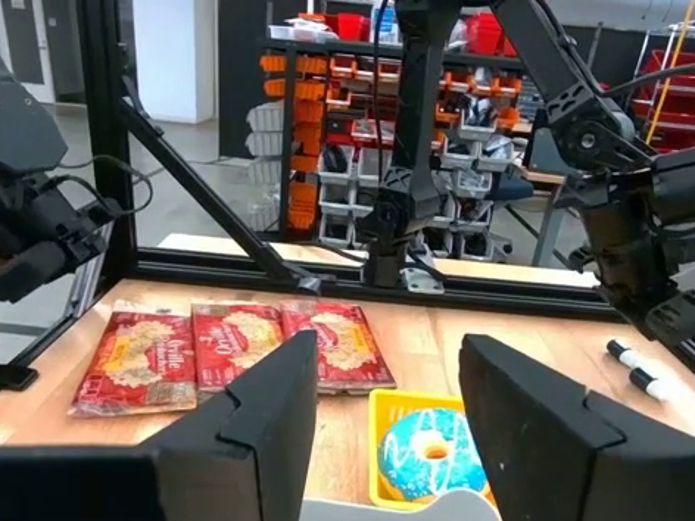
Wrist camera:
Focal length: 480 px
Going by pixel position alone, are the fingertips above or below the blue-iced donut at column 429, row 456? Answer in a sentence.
The fingertips appear above the blue-iced donut at column 429, row 456 in the photo.

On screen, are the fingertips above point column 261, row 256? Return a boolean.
False.

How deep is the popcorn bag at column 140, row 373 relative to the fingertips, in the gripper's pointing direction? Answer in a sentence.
Moving straight along its axis, the tool tip reaches the level of the popcorn bag at column 140, row 373 after 28 centimeters.

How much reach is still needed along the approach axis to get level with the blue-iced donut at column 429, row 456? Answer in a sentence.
The forward distance from the fingertips along the gripper's pointing direction to the blue-iced donut at column 429, row 456 is 16 centimeters.

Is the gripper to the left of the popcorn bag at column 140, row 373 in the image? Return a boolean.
False

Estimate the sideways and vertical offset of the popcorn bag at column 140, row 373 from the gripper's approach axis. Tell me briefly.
You'd move 20 centimeters to the left and 19 centimeters down.

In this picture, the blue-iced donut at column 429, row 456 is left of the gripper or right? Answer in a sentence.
In this image, the blue-iced donut at column 429, row 456 sits on the gripper's right.

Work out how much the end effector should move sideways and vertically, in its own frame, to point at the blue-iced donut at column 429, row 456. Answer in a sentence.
The gripper should go 5 centimeters to the right and 18 centimeters down.

